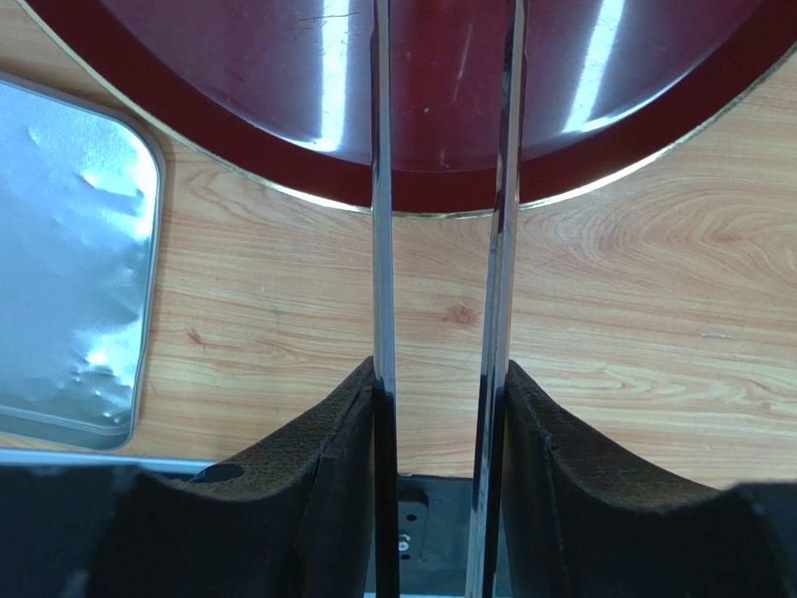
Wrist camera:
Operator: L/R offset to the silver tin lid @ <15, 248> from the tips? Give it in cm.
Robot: left by 18.9 cm
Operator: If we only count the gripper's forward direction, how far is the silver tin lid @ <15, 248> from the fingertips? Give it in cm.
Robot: roughly 8.7 cm
